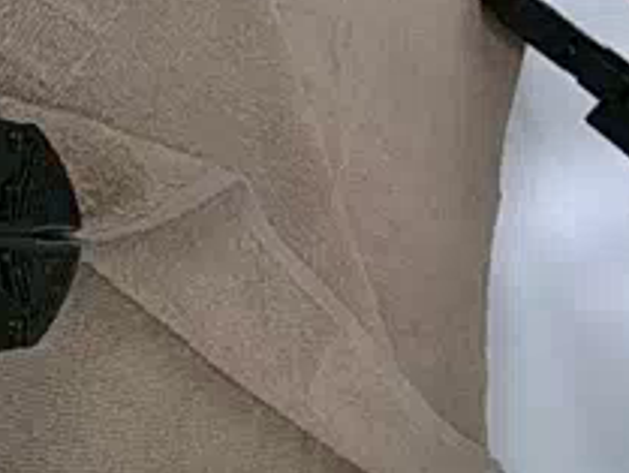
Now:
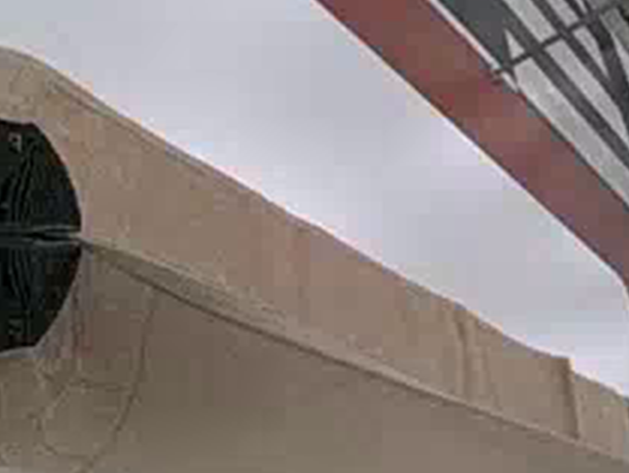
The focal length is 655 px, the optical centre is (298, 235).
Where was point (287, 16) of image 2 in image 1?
out of view
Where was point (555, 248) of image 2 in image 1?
[612, 15]
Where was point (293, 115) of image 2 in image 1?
out of view
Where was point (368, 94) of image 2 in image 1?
out of view
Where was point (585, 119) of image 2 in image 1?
out of view
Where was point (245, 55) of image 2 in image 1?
out of view
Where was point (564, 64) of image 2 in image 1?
out of view
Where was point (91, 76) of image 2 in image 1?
out of view
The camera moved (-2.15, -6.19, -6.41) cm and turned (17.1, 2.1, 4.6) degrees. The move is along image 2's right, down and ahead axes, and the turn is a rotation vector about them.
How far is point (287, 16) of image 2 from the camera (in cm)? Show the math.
Same point in image 1: out of view, so can't triangulate
Depth ≈ 55.6 cm
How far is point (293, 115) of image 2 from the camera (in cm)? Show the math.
Same point in image 1: out of view, so can't triangulate
Depth ≈ 50.8 cm
